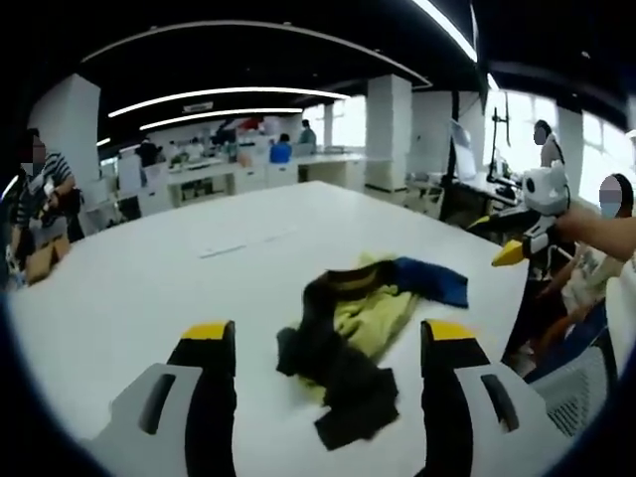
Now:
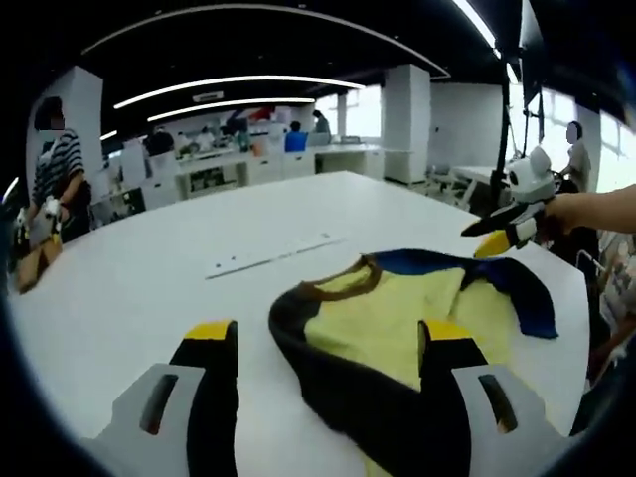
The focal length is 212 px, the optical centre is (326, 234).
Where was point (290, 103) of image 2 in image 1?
[278, 113]
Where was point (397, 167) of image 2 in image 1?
[380, 175]
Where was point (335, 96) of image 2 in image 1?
[322, 106]
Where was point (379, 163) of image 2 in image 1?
[360, 172]
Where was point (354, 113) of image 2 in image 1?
[340, 123]
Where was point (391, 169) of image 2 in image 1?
[373, 177]
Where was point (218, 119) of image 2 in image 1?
[208, 129]
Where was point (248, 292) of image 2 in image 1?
[229, 264]
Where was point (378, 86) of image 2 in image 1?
[362, 97]
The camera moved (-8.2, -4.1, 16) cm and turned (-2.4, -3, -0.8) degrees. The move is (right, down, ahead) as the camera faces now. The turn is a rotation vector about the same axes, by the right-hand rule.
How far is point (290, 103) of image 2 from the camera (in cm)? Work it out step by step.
In image 1: (278, 113)
Lens distortion: too large to triangulate
Estimated depth ≈ 571.9 cm
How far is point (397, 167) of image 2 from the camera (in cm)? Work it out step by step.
In image 1: (380, 175)
Lens distortion: small
Corrected for the turn = (380, 175) rotated by (2.4, 3, 0.8) degrees = (394, 165)
Parallax in x = 394 - 397 = -3 px, too small to triangulate
Estimated depth ≈ 388.4 cm
